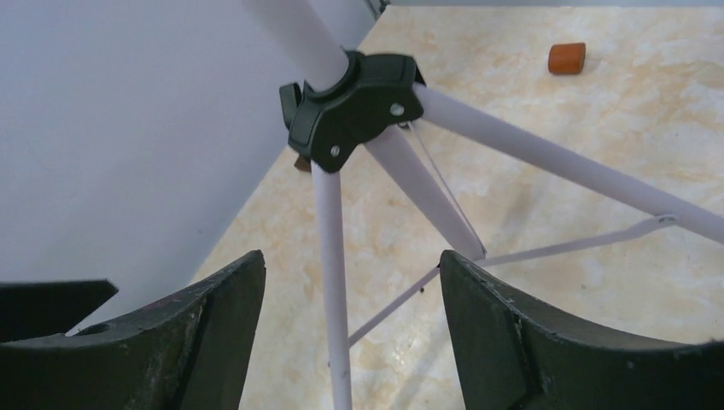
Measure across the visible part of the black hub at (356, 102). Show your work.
Physical size ≈ 6.1 cm
Edge pixels: (287, 141), (417, 68)
Size in the image = √((417 − 287)² + (141 − 68)²) = 149 px
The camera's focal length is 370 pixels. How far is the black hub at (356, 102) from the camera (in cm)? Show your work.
Distance = focal length × physical size ÷ size in the image = 370 × 6.1 ÷ 149 = 15.1 cm
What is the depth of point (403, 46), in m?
0.559
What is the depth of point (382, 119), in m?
0.157
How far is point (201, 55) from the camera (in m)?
0.514
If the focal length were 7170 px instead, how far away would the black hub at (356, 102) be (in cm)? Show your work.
Distance = focal length × physical size ÷ size in the image = 7170 × 6.1 ÷ 149 = 293.5 cm
